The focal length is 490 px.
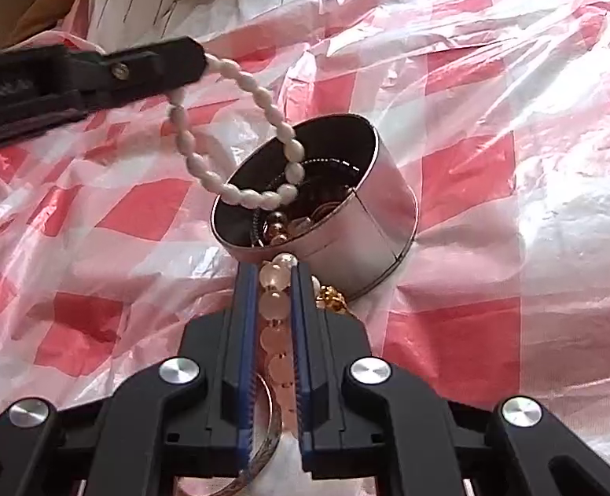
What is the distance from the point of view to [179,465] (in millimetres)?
70

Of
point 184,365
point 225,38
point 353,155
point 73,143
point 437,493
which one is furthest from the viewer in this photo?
point 73,143

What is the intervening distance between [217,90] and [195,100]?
24 mm

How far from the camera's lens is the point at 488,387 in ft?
0.532

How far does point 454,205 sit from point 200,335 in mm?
163

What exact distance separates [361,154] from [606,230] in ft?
0.432

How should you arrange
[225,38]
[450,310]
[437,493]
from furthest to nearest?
1. [225,38]
2. [450,310]
3. [437,493]

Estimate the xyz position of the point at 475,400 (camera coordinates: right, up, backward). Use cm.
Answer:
(6.1, -5.7, -16.2)

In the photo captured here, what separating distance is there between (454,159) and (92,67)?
0.188 metres

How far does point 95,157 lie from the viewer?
0.424 metres

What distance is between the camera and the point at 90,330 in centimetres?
26.6

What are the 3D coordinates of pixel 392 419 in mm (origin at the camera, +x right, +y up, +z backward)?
(13, -27, -70)

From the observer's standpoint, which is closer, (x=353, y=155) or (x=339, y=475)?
(x=339, y=475)

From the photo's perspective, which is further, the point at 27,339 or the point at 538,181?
the point at 27,339

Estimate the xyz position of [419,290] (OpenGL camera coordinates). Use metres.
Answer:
(0.048, -0.019, -0.203)

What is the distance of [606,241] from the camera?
6.49 inches

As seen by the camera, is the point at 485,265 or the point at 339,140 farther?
the point at 339,140

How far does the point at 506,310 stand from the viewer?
0.567ft

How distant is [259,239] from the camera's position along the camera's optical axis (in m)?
0.249

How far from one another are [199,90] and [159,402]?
440 millimetres

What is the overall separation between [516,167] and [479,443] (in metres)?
0.176

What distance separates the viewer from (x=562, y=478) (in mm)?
60

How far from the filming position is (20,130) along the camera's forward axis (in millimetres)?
105
